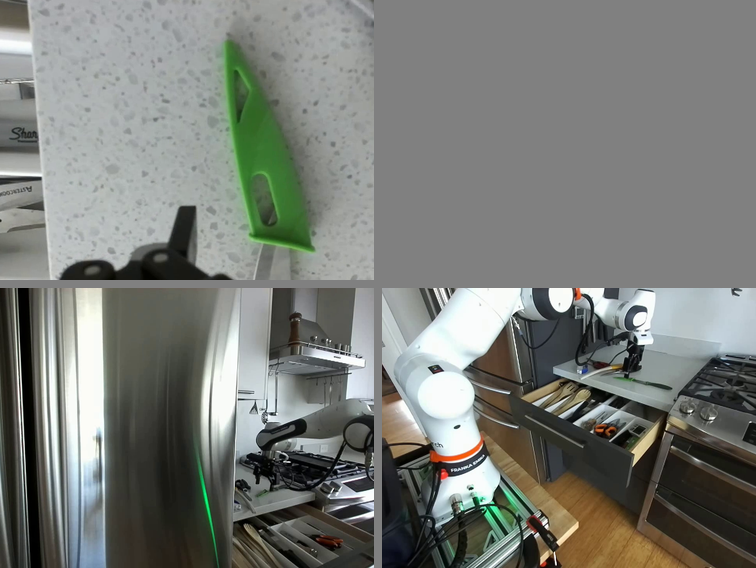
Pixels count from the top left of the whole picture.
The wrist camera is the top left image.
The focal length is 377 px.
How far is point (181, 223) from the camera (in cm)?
14.0
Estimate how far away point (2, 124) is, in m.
0.301
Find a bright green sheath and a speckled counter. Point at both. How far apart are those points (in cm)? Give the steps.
Bright green sheath: at (263, 144), depth ~ 16.8 cm
Speckled counter: at (125, 124), depth ~ 16.7 cm
Gap across the image ~ 6.1 cm
Depth gap = 16.8 - 16.7 = 0.1 cm
Straight-line distance = sqrt(gap across the image**2 + depth gap**2) = sqrt(6.1**2 + 0.1**2) = 6.1 cm
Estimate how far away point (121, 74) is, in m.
0.160
